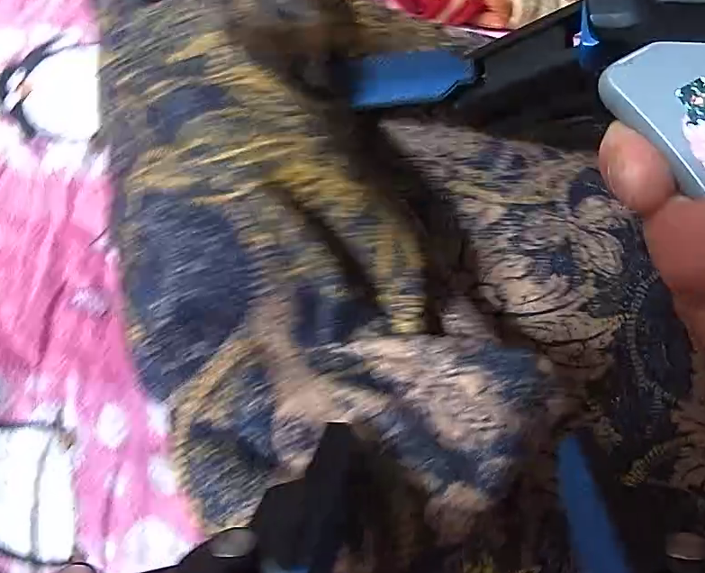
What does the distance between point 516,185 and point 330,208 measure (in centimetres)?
7.8

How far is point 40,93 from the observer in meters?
0.185

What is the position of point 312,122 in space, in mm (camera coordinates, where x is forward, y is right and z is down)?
(143, -11, -43)

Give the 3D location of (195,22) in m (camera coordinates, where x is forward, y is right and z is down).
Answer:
(0.153, -0.051, -0.080)

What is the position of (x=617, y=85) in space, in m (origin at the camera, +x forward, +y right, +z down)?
(0.095, 0.050, -0.040)

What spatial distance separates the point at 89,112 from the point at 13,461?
0.419 ft

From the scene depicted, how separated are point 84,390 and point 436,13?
26.0 centimetres

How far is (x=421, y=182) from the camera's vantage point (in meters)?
0.173

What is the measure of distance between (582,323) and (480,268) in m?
0.043

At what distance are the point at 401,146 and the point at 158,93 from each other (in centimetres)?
7.8

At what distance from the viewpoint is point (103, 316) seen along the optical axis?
17.0 cm

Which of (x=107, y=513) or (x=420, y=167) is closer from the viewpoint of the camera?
(x=107, y=513)

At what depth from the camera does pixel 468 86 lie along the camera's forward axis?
0.129 m

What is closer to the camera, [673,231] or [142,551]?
[673,231]

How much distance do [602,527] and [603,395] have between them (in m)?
0.107

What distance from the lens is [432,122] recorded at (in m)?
0.179

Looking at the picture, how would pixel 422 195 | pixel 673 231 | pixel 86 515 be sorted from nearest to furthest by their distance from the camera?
pixel 673 231
pixel 86 515
pixel 422 195

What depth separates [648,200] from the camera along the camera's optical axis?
0.094 meters

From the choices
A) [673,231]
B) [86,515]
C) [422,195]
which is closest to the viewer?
[673,231]

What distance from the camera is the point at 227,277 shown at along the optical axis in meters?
0.133

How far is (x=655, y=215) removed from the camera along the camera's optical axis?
95mm

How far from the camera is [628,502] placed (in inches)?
3.09
